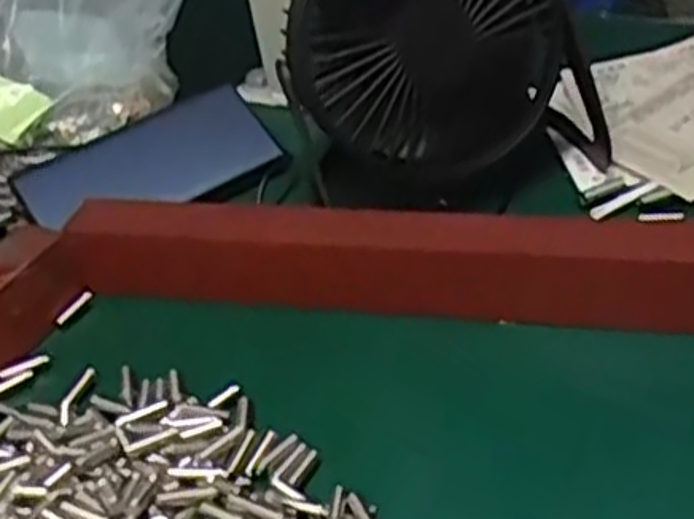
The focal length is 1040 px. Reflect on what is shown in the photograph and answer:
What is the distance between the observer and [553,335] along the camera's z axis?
429 millimetres

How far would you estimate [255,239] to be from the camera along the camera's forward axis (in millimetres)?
455

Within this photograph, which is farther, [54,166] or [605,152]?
[54,166]

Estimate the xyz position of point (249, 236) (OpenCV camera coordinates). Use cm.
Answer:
(-4.2, -1.0, 45.7)

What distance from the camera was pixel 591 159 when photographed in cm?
51.1

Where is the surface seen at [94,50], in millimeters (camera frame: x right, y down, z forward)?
(-142, -118, 595)

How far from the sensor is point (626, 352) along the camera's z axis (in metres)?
0.422

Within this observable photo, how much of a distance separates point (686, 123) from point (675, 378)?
0.497 ft

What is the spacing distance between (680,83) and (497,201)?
125 mm

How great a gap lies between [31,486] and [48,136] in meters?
0.245

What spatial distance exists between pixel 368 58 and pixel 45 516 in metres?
0.241

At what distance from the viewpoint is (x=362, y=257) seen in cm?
43.9

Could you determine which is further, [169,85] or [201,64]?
[201,64]

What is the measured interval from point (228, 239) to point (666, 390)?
0.198m

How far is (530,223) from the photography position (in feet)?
1.370

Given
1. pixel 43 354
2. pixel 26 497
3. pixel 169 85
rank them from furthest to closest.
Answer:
pixel 169 85 > pixel 43 354 > pixel 26 497

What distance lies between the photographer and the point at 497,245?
0.414 m

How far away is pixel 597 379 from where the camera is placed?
437 mm

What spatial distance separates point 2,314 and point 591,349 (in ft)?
0.814

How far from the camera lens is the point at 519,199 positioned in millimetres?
513

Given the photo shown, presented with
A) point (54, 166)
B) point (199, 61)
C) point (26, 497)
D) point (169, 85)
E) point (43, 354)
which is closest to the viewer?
point (26, 497)

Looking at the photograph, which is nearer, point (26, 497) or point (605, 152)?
point (26, 497)

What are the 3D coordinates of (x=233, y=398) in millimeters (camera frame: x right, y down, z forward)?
(-45, 55, 423)
